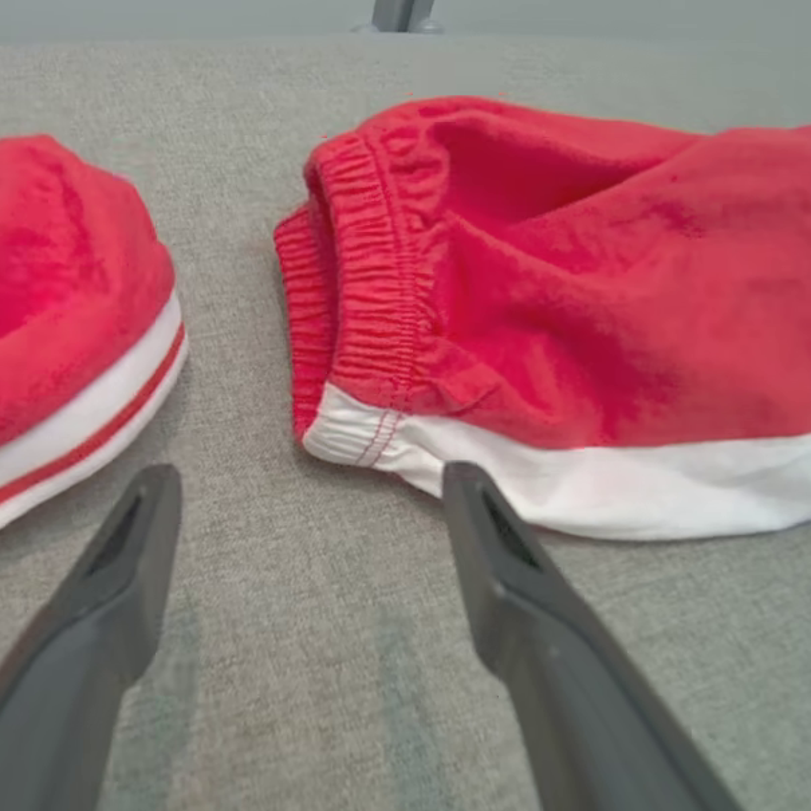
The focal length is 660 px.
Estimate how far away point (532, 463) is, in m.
0.163
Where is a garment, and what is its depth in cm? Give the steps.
Pixel: (729, 327)
Edges: (697, 136), (712, 535)
Apparent size = √((712 - 697)² + (535 - 136)²) = 399 px
True size ≈ 10.9 cm
Depth = focal length × true size / apparent size = 660 × 10.9 / 399 = 18.0 cm
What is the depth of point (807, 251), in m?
0.182
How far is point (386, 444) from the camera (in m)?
0.153
